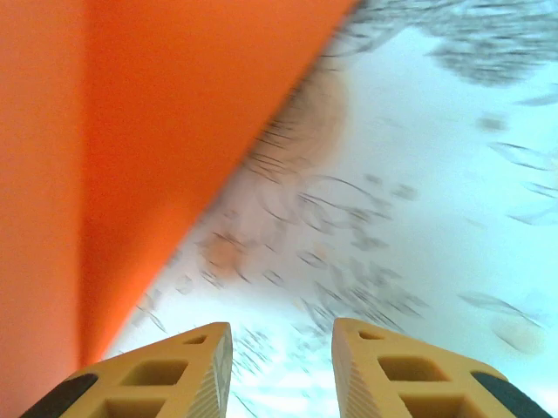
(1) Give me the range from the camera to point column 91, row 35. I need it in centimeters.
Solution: The camera is 11.3 cm from point column 91, row 35.
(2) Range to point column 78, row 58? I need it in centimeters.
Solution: 11.3 cm or so.
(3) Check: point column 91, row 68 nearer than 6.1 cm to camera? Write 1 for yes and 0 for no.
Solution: 0
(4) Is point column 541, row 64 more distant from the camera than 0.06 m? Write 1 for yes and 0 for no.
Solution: 1
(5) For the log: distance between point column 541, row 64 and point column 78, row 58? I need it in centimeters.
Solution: About 13.2 cm.
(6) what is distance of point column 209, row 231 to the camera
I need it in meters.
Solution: Depth: 0.125 m.
